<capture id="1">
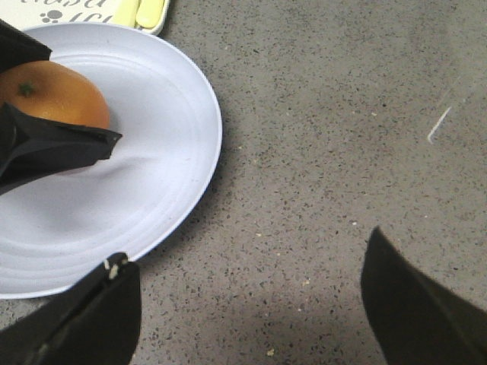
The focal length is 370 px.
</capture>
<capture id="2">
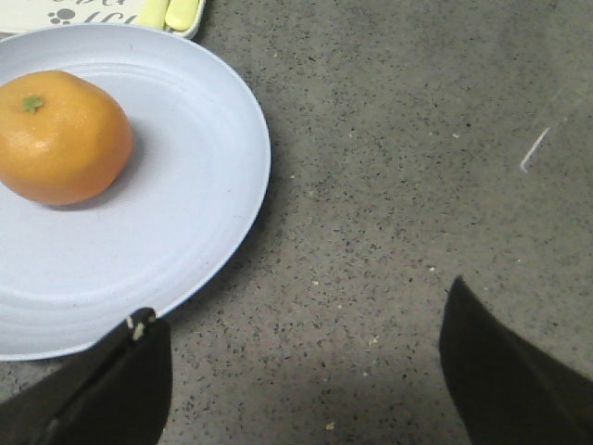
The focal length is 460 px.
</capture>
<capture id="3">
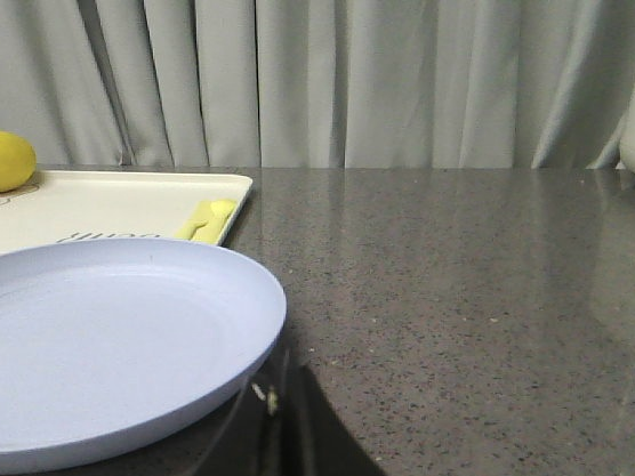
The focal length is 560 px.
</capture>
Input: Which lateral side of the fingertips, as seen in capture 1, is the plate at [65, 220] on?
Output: left
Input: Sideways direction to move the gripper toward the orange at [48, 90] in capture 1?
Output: left
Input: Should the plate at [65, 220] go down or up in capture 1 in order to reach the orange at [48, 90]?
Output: up
